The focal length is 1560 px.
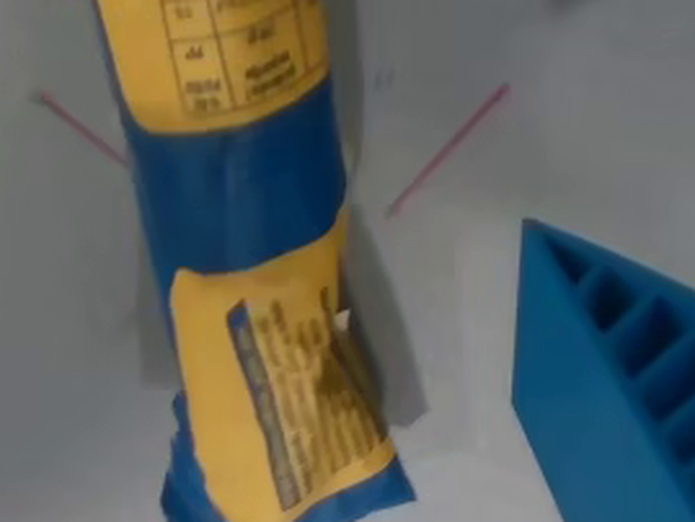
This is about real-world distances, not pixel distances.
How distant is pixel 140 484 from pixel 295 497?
0.139 feet

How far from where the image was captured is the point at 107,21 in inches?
8.76

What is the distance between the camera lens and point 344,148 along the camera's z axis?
259 mm

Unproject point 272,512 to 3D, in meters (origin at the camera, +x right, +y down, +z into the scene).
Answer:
(-0.012, 0.040, 0.250)

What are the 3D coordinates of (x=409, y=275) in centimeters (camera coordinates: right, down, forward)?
(1.1, 0.2, 26.9)

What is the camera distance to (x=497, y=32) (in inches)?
9.95

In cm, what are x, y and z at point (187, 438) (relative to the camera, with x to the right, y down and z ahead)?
(-2.6, 2.9, 25.2)

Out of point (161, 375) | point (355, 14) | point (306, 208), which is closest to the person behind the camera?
point (306, 208)

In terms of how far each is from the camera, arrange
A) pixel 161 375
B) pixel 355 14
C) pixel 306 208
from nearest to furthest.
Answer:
pixel 306 208 < pixel 355 14 < pixel 161 375

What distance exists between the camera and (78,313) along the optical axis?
26.7 centimetres

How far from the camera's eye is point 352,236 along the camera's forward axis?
0.265 m

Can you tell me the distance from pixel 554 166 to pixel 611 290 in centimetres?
12.5

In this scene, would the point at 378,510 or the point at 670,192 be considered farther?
the point at 378,510

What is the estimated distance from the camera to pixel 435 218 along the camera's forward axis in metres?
0.265

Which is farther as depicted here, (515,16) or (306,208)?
(515,16)

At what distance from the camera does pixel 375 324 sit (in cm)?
27.2

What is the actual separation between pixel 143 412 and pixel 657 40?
107mm

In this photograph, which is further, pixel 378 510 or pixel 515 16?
pixel 378 510

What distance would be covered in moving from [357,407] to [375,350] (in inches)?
0.98

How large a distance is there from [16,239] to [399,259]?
65 mm

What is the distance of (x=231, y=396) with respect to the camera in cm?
24.1

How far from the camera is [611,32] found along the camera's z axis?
254mm
